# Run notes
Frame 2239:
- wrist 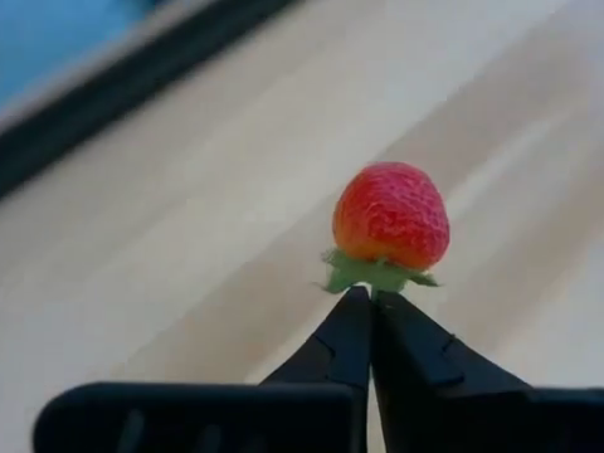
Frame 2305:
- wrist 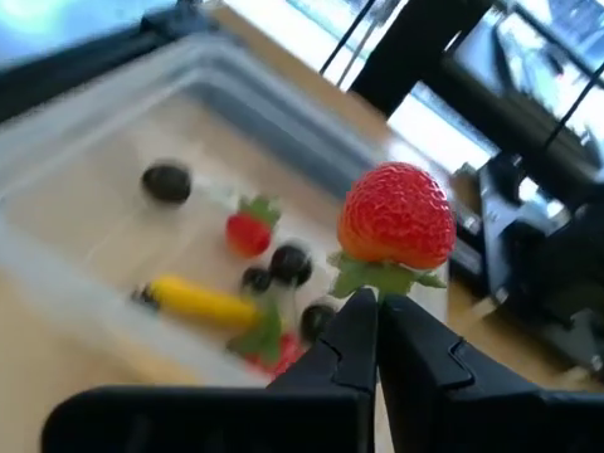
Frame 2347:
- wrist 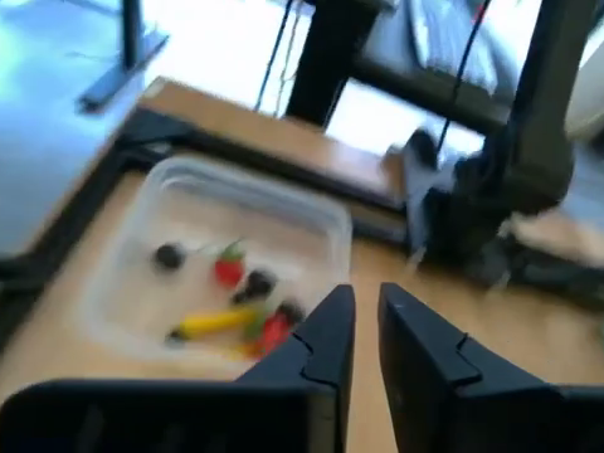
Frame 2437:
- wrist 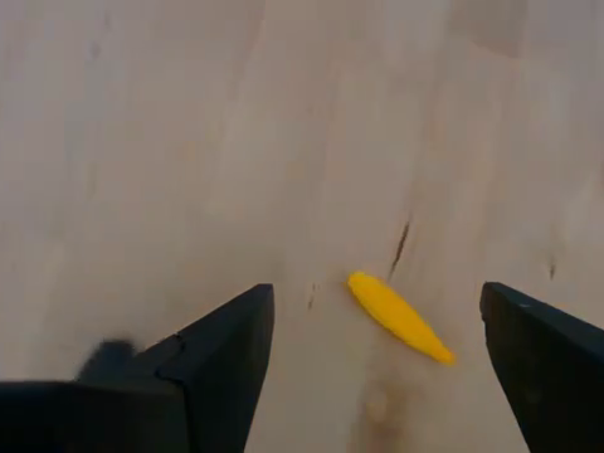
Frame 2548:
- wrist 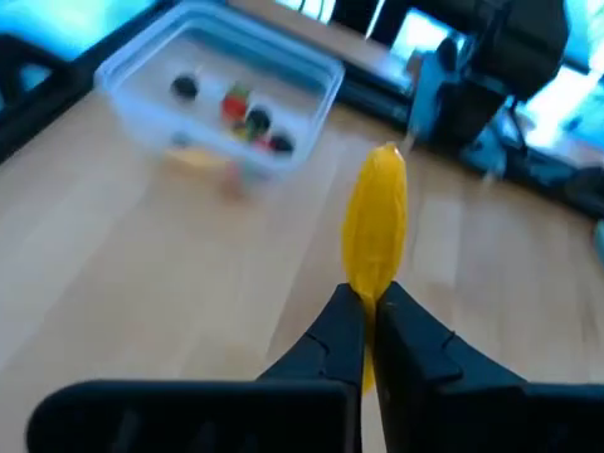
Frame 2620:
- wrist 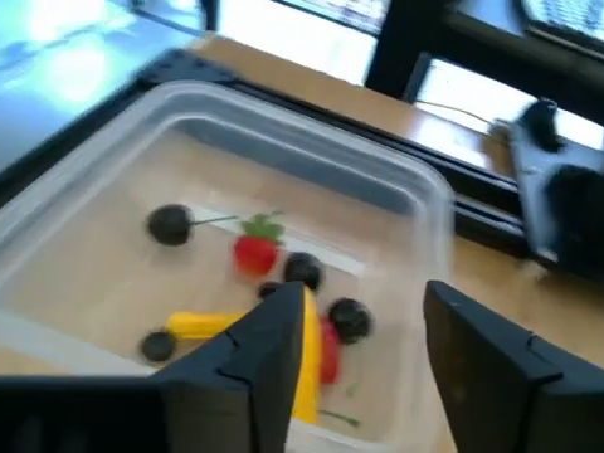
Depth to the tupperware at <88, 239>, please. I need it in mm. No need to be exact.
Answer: Roughly 239 millimeters from the viewpoint.
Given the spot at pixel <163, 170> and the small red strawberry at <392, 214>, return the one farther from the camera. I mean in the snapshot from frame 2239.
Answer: The spot at pixel <163, 170> is further.
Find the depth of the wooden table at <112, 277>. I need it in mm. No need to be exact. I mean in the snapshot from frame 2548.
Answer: The wooden table at <112, 277> sits about 296 millimeters away.
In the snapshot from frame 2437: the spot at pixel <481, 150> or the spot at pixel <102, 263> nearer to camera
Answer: The spot at pixel <102, 263>.
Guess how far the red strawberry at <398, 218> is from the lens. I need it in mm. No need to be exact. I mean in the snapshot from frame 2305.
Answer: About 104 millimeters from the camera.
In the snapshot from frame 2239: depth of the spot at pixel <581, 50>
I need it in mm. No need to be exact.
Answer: It's roughly 273 millimeters from the lens.
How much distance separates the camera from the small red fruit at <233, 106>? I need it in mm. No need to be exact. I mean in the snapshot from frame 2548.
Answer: Roughly 409 millimeters from the viewpoint.
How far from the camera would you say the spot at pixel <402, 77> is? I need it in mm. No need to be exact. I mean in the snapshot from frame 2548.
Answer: It's about 541 millimeters away.
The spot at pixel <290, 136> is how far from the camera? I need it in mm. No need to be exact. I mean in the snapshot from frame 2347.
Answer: Maybe 528 millimeters.
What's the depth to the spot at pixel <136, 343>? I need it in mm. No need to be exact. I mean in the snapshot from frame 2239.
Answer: About 213 millimeters.
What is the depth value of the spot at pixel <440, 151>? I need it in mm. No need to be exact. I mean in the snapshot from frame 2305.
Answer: Roughly 484 millimeters.
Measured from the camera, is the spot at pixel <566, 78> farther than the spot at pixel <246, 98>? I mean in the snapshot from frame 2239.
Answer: Yes
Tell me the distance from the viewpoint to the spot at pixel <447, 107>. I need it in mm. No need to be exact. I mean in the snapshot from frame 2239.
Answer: 252 millimeters from the camera.
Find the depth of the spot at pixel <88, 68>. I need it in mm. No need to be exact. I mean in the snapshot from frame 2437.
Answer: That's 193 millimeters.
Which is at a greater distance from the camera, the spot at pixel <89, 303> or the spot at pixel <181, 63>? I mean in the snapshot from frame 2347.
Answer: The spot at pixel <181, 63> sits farther back.
